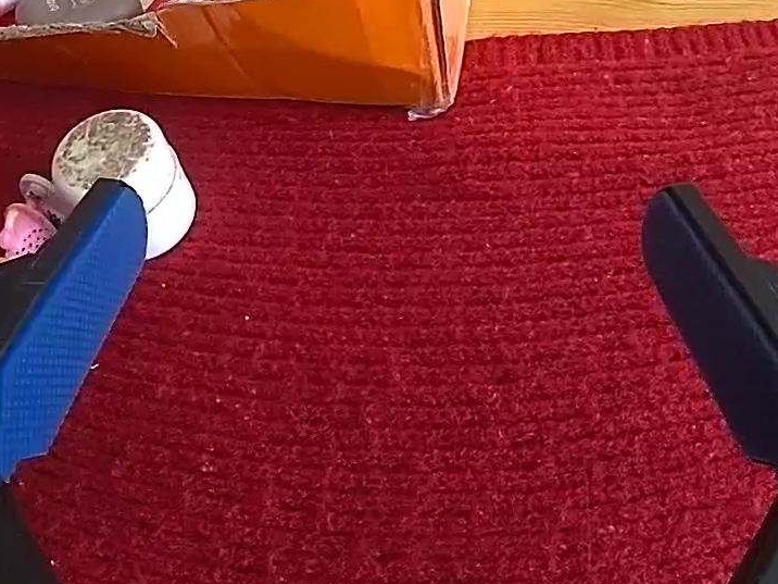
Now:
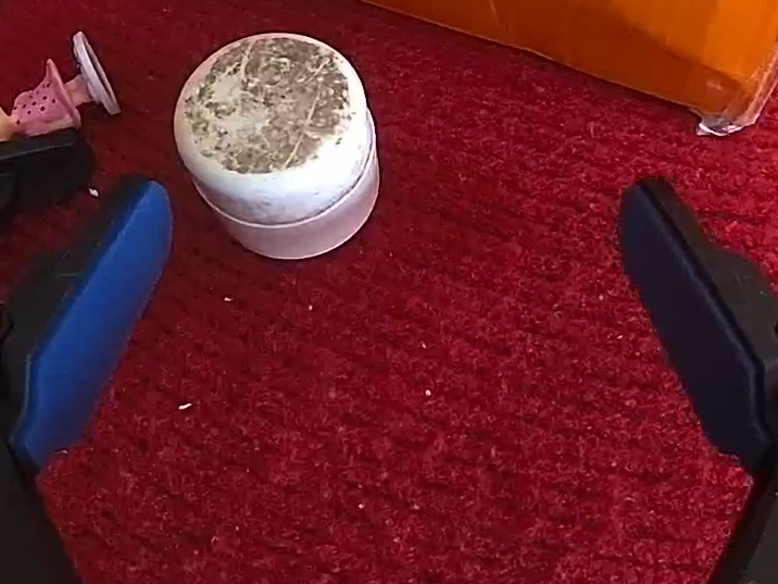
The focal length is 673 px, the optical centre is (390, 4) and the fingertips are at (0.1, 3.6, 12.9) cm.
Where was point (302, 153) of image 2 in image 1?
[126, 170]
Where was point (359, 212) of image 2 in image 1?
[183, 218]
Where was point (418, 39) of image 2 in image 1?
[208, 110]
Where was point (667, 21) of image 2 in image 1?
[339, 43]
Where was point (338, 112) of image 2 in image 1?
[145, 143]
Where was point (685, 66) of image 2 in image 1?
[372, 73]
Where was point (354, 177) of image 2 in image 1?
[167, 187]
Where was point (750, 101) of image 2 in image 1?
[436, 86]
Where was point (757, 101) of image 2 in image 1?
[444, 85]
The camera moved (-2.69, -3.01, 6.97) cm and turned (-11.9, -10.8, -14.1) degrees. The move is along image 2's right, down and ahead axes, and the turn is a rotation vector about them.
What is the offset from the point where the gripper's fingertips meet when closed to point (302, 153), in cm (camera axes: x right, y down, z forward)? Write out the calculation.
Same point in image 1: (126, 170)
Lens distortion: large, but it has little effect on this depth
Without the rotation = (126, 170) rotated by (11.9, 10.8, 14.1) degrees = (254, -26)
Parallax in y = -26 - 153 = -179 px
Pixels from centre = -26 - 4 = -30 px
Depth = (focal length * move down - pixels from centre * move ahead) / parallax = (673 * (-3.01) - (-30) * 6.97) / (-179) = (-2025.73 - (-209.1)) / (-179) = -1816.63 / (-179) = 10.1 cm
Right of the camera = (x - centre x) * depth / focal length = (302 - 390) * 10.1 / 673 = -1.3 cm
Down from the camera = (y - centre y) * depth / focal length = (153 - 4) * 10.1 / 673 = 2.2 cm
Offset = (right, down, depth) - fingertips = (-1.3, 2.2, 10.1) - (0.1, 3.6, 12.9) = (-1.4, -1.4, -2.8) cm
If I closed now, would that point be between the fingertips? no
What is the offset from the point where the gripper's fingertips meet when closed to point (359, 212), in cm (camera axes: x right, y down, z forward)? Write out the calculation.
Same point in image 1: (183, 218)
Lens distortion: large, but it has little effect on this depth
Without the rotation = (183, 218) rotated by (11.9, 10.8, 14.1) degrees = (294, 30)
Parallax in y = 30 - 212 = -182 px
Pixels from centre = 30 - 4 = 26 px
Depth = (focal length * move down - pixels from centre * move ahead) / parallax = (673 * (-3.01) - 26 * 6.97) / (-182) = (-2025.73 - 181.22) / (-182) = -2206.95 / (-182) = 12.1 cm
Right of the camera: about -0.6 cm
Down from the camera: about 3.9 cm
Offset = (right, down, depth) - fingertips = (-0.6, 3.9, 12.1) - (0.1, 3.6, 12.9) = (-0.7, 0.3, -0.8) cm
If I closed now, would that point be between the fingertips? yes
